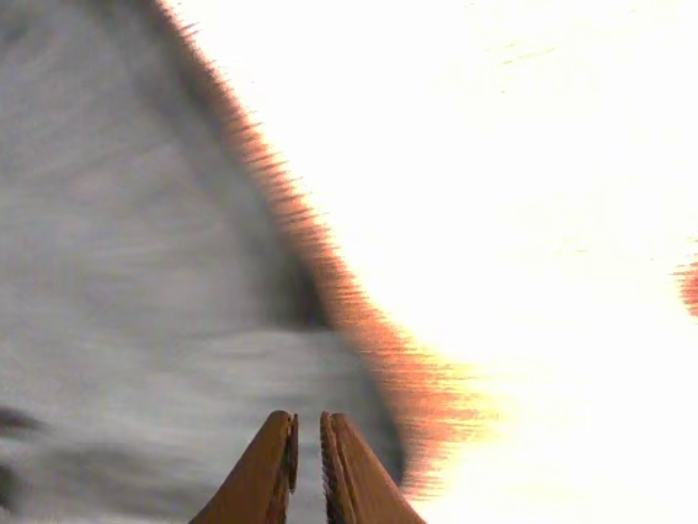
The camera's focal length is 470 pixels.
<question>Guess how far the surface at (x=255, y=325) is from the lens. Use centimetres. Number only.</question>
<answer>17.8</answer>
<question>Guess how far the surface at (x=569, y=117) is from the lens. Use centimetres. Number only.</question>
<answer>11.5</answer>
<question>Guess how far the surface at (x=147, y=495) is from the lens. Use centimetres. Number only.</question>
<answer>25.2</answer>
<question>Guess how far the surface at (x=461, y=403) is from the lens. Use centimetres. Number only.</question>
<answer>17.1</answer>
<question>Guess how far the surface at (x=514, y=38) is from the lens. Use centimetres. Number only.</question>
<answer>10.9</answer>
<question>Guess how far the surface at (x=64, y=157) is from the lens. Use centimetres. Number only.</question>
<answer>16.1</answer>
